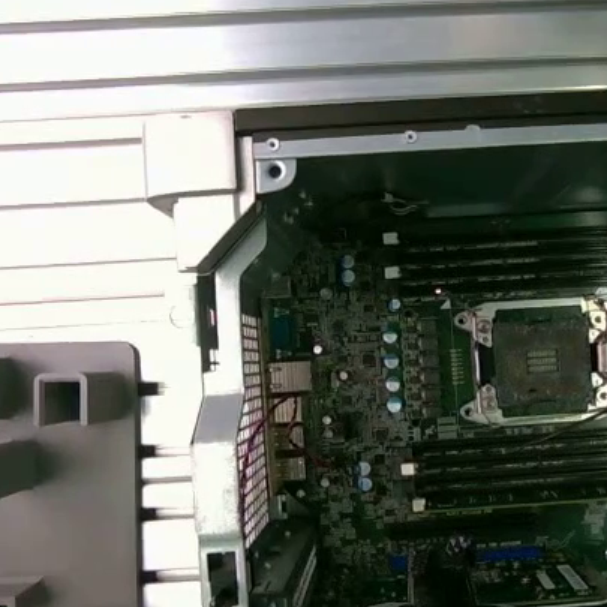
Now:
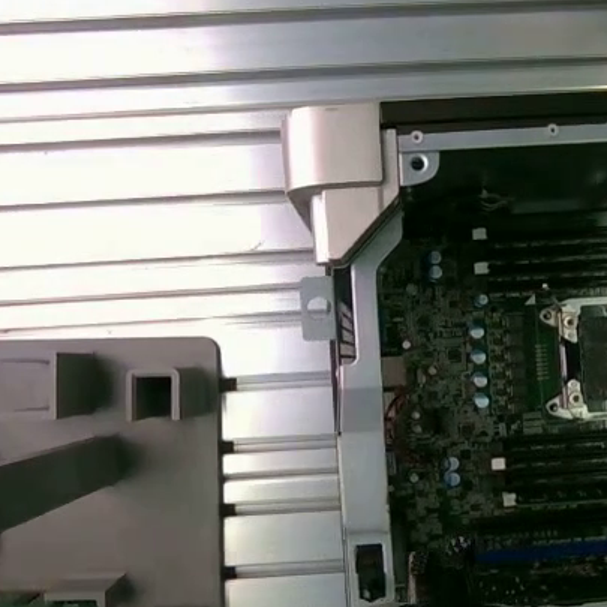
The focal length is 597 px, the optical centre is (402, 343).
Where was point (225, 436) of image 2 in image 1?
[144, 441]
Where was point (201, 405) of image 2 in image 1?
[117, 409]
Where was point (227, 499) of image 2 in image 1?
[146, 503]
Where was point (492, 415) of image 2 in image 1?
[406, 420]
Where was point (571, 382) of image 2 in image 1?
[486, 387]
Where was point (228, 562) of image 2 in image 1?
[147, 566]
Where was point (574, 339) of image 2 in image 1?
[489, 343]
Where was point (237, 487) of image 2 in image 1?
[157, 491]
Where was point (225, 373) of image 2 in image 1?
[143, 378]
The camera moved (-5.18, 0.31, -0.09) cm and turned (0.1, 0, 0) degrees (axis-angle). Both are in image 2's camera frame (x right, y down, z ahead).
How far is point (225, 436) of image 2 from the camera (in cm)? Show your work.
In image 1: (144, 441)
Lens distortion: small
With the camera's turn undone = (144, 441) rotated by (-0.1, 0, 0) degrees = (144, 442)
Disparity in x = 144 - 225 = -81 px
Pixels from centre = 144 - 402 = -258 px
Depth = (focal length · move right - pixels from centre · move ahead) / disparity = (597 · (-5.18) - (-258) · (-0.09)) / (-81) = (-3092.46 - 23.22) / (-81) = -3115.68 / (-81) = 38.5 cm
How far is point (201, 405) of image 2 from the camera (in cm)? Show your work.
In image 1: (117, 409)
Lens distortion: small
With the camera's turn undone = (117, 409) rotated by (-0.1, 0, 0) degrees = (117, 410)
Disparity in x = 117 - 201 = -84 px
Pixels from centre = 117 - 402 = -285 px
Depth = (focal length · move right - pixels from centre · move ahead) / disparity = (597 · (-5.18) - (-285) · (-0.09)) / (-84) = (-3092.46 - 25.65) / (-84) = -3118.11 / (-84) = 37.1 cm
